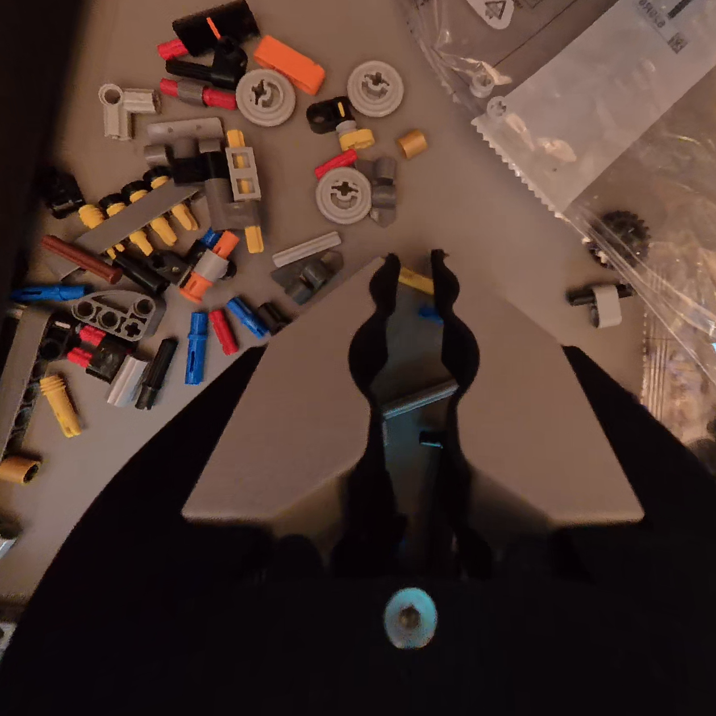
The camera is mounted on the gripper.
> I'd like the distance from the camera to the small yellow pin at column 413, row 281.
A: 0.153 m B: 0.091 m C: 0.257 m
A
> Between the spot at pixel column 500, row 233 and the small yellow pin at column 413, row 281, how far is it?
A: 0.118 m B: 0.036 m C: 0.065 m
B
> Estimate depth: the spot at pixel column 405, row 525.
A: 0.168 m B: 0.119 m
A
